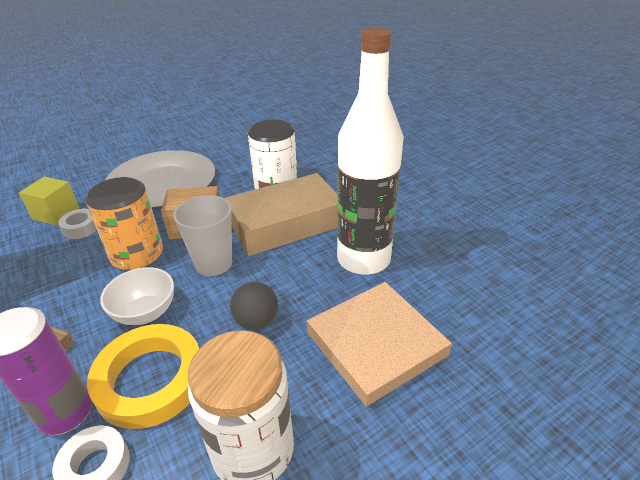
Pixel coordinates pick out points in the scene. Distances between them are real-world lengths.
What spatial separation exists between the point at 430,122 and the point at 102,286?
28.15 inches

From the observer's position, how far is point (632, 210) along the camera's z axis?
0.73 meters

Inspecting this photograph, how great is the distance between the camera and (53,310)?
23.24 inches

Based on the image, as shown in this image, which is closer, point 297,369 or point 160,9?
point 297,369

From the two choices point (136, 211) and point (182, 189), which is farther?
point (182, 189)

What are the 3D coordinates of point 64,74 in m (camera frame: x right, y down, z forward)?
(-0.692, -0.448, 1.262)

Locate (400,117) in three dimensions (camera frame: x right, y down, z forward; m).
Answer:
(0.175, -0.267, 1.014)

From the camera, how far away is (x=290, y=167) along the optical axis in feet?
2.47

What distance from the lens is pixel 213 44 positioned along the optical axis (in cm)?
144.8

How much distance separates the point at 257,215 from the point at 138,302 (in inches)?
7.72

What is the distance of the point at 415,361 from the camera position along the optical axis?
1.618 ft

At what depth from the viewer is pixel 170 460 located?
0.44 meters

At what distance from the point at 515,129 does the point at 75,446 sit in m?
0.92

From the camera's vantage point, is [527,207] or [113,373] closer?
[113,373]

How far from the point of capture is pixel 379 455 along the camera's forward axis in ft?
1.44

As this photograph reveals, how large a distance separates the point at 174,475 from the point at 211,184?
50.2cm

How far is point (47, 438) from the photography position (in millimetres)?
458
